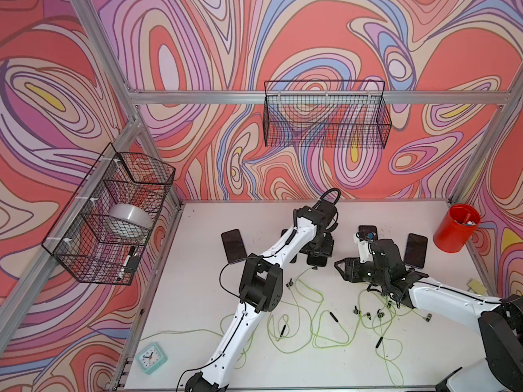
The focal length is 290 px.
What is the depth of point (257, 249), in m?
1.08
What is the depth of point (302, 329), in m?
0.89
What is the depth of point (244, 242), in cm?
109.3
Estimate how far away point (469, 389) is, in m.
0.59
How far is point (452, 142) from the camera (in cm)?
105.7
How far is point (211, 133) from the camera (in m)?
1.03
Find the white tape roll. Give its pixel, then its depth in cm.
(123, 217), 74.3 cm
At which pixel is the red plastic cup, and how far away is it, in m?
(460, 221), 1.029 m
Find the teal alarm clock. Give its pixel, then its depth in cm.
(152, 357), 81.5 cm
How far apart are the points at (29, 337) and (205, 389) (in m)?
0.37
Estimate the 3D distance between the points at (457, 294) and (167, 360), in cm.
77.9
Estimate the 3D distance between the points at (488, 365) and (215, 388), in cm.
54.8
